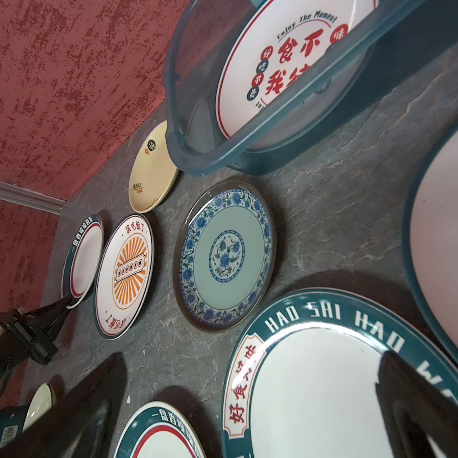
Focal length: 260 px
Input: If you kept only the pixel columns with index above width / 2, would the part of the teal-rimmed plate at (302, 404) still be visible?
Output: Yes
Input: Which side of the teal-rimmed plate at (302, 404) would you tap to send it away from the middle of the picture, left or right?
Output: Left
